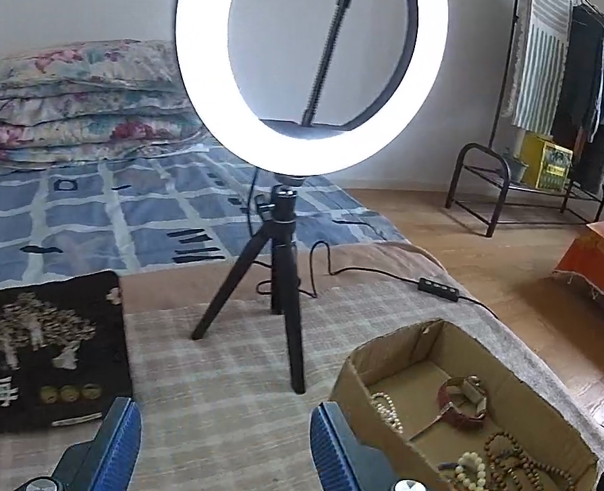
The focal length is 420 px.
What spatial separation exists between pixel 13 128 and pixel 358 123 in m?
0.902

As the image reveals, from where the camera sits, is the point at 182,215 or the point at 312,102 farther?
the point at 182,215

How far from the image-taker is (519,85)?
1719 millimetres

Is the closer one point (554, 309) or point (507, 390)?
point (507, 390)

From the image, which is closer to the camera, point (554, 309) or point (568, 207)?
point (554, 309)

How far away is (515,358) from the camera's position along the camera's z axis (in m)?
0.519

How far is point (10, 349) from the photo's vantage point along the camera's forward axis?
0.861ft

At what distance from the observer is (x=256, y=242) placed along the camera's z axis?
1.317 ft

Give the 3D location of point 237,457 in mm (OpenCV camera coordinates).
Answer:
(-51, 182, 323)

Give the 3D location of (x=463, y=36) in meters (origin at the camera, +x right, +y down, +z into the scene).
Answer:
(0.914, -1.132, 1.928)

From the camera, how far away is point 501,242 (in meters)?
1.875

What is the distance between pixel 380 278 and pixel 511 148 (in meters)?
1.869

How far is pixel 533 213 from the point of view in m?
2.460

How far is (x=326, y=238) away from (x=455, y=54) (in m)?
1.751

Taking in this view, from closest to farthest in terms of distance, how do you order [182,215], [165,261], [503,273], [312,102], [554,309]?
1. [312,102]
2. [165,261]
3. [182,215]
4. [554,309]
5. [503,273]

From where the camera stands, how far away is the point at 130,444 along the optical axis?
92mm

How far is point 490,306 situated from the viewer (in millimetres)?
1315

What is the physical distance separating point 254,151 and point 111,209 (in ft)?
1.785

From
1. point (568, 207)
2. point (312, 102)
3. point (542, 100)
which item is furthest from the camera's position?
point (568, 207)

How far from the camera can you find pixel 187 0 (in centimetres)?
21.1

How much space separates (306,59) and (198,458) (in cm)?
167.0

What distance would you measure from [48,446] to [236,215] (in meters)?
0.587

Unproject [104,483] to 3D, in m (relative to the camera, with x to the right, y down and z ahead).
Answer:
(-0.040, 0.050, 0.070)
